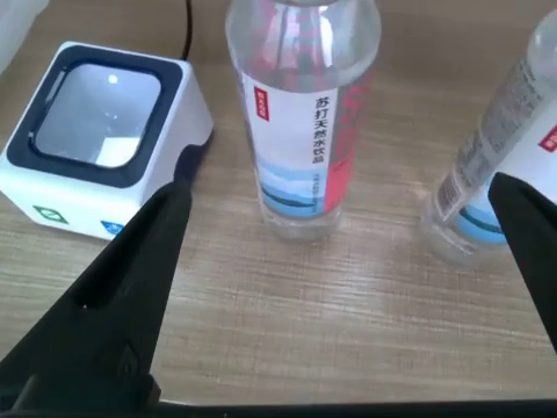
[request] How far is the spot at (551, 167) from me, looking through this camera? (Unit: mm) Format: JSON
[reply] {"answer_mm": 146}
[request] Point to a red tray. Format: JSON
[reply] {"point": null}
